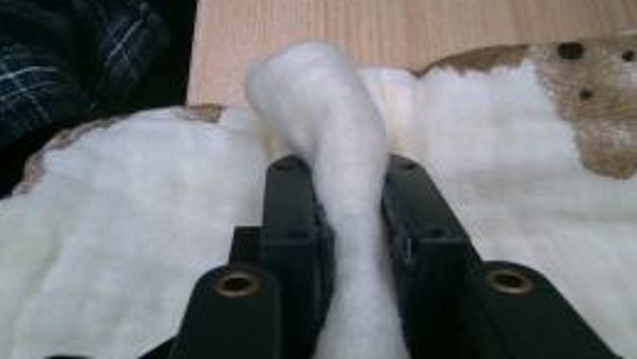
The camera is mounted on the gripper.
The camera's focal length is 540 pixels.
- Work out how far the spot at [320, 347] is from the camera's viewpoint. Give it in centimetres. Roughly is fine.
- It's roughly 8cm from the lens.
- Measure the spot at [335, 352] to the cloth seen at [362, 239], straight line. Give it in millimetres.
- About 17mm, straight-line.
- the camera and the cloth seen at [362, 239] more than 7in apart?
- no
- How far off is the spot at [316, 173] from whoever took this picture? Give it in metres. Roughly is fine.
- 0.09m or so.
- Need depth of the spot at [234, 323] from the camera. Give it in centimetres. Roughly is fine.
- About 6cm.
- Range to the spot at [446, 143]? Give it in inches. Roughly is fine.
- 4in, roughly.
